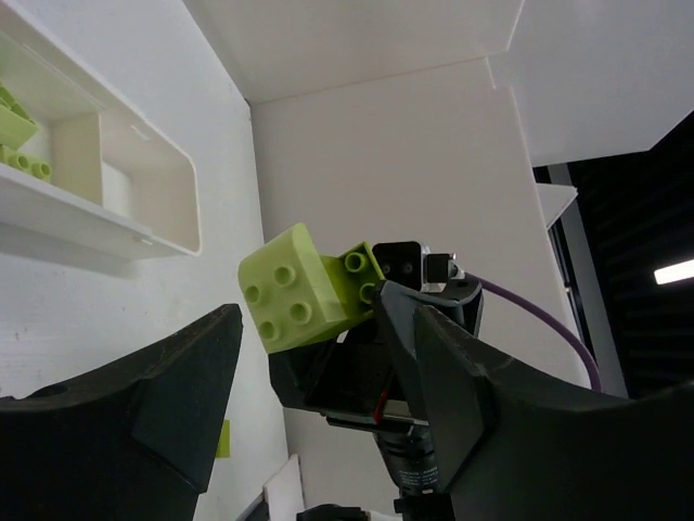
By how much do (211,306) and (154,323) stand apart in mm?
133

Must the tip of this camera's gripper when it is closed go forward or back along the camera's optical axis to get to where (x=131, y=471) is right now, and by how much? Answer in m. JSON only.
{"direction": "back", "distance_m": 0.077}

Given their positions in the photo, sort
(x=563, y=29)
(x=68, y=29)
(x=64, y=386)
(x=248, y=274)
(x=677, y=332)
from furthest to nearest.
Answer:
(x=677, y=332), (x=563, y=29), (x=68, y=29), (x=248, y=274), (x=64, y=386)

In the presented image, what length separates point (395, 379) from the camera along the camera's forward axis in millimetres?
244

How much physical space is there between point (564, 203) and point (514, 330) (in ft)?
3.215

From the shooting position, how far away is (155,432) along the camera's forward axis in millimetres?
82

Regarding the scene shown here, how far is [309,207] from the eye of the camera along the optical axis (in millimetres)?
854

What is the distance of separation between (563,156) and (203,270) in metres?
1.303

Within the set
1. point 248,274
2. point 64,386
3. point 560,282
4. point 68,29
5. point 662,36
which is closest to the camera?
point 64,386

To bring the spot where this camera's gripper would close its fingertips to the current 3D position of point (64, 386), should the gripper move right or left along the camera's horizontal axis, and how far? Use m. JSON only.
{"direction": "left", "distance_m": 0.046}

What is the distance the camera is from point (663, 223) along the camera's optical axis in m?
2.803

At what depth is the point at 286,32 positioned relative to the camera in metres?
0.724

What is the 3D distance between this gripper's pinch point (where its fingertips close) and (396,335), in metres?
0.042

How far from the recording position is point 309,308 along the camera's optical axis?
168 millimetres

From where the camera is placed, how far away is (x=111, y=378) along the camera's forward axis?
0.081 metres

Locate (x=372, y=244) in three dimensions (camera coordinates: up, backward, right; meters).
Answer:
(0.042, -0.827, 0.045)

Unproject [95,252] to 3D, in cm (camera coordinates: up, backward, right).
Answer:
(1.1, -33.3, -20.0)

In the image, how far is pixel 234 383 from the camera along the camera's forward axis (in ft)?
1.844

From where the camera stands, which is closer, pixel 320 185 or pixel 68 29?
pixel 68 29

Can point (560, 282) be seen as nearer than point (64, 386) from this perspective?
No

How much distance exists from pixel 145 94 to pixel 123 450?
0.474 m

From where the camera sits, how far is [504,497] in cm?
7.2

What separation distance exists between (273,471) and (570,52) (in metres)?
1.020

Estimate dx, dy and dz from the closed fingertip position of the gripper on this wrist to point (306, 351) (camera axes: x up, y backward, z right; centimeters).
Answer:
(-3.1, -8.7, -1.8)

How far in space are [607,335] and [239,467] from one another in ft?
12.194

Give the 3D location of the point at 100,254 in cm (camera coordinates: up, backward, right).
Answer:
(1.0, -33.8, -20.0)

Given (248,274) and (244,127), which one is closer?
(248,274)
